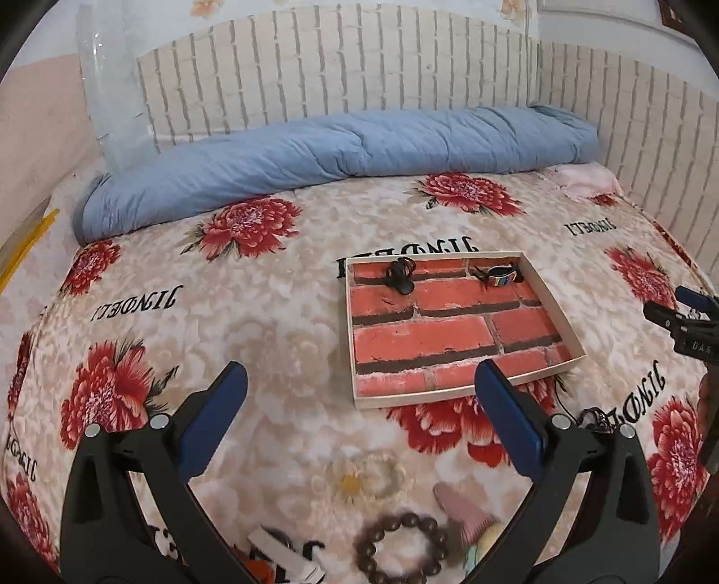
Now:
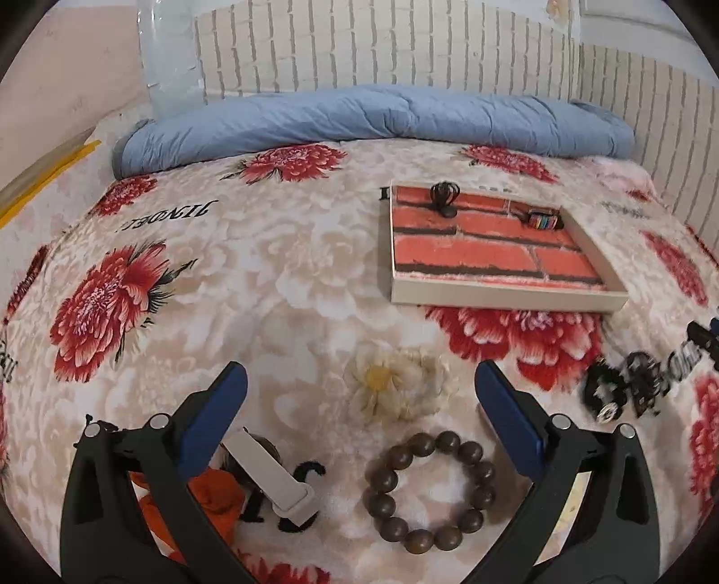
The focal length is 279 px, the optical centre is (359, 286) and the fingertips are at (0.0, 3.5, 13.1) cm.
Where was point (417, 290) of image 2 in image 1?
[377, 402]
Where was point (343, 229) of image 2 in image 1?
[305, 324]
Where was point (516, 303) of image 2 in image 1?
[468, 392]
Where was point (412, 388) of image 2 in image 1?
[378, 487]
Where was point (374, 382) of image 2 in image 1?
[348, 489]
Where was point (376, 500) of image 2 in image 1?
[363, 561]
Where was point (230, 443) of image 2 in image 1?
[253, 537]
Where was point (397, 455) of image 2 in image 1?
[372, 534]
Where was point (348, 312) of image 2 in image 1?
[321, 423]
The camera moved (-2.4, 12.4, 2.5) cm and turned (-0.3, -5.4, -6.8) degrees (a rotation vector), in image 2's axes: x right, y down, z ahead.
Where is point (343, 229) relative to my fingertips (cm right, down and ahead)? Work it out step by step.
Match in image 1: (305, 324)
Lens distortion: small
With the camera's turn undone = (305, 324) rotated by (0.3, 5.4, 6.8) degrees = (328, 317)
Parallax in y = 317 - 229 = 88 px
Pixels from centre = 317 - 286 = 31 px
Depth = (focal length · move down - pixels from centre · move ahead) / parallax = (279 · 12.4 - 31 · 2.5) / 88 = (3459.6 - 77.5) / 88 = 3382.1 / 88 = 38.4 cm
Right of the camera = (x - centre x) · depth / focal length = (343 - 359) · 38.4 / 279 = -2.2 cm
Down from the camera = (y - centre y) · depth / focal length = (229 - 286) · 38.4 / 279 = -7.8 cm
Offset = (right, down, depth) - fingertips = (-2.2, -7.8, 38.4) - (0.0, 3.5, 13.1) = (-2.2, -11.3, 25.3) cm
Between the fingers? no
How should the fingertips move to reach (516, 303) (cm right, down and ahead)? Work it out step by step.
Match in image 1: (468, 392)
Lens distortion: too large to triangulate
Estimated depth ≈ 26.1 cm
Right of the camera ≈ 16.7 cm
Down from the camera ≈ 1.8 cm
Offset = (right, down, depth) - fingertips = (16.7, 1.8, 26.1) - (0.0, 3.5, 13.1) = (16.7, -1.7, 13.0) cm
Between the fingers? no
